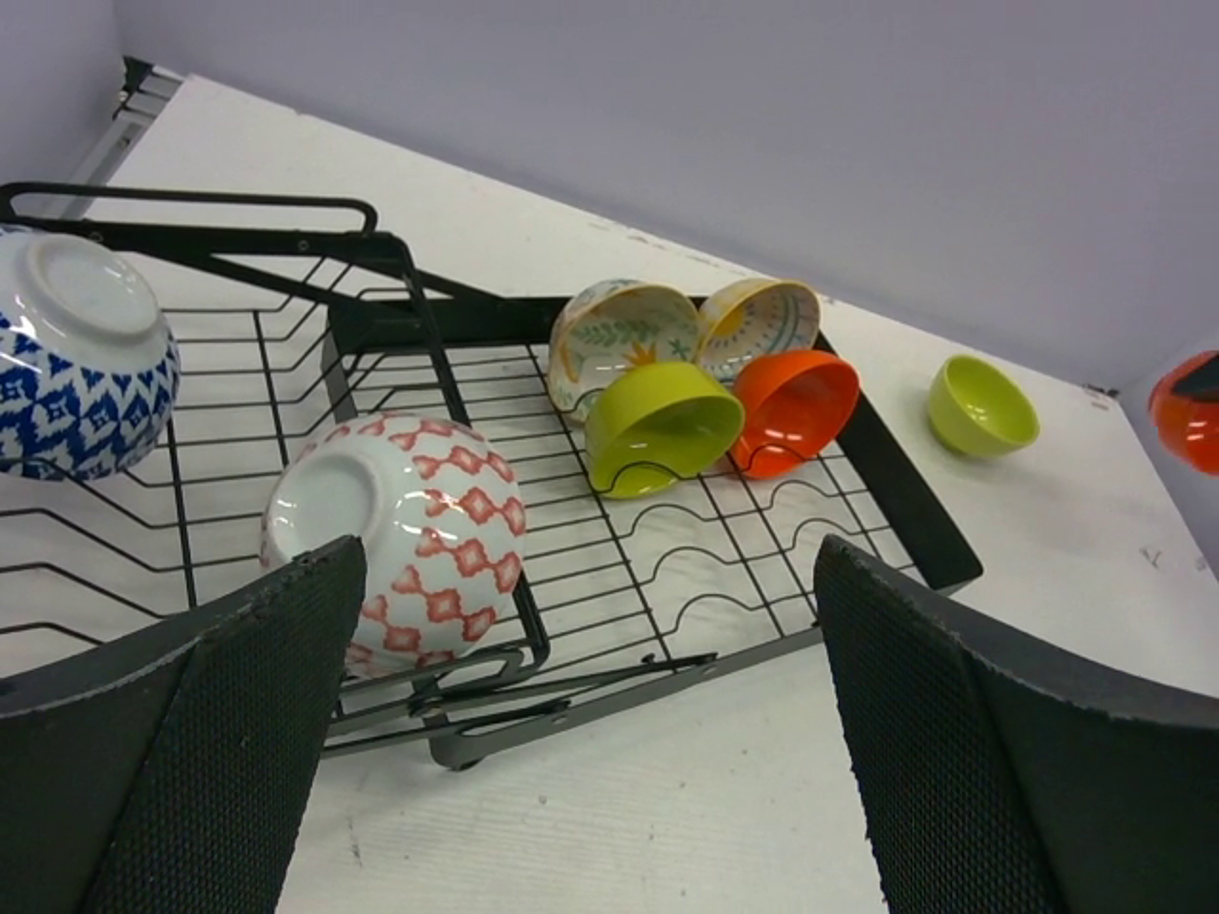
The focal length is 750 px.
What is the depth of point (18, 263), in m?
0.27
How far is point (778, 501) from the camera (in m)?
0.58
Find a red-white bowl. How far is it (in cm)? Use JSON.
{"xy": [410, 536], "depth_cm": 26.7}
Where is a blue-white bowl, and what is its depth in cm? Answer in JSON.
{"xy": [67, 364], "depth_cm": 27.1}
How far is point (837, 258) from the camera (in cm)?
79.6
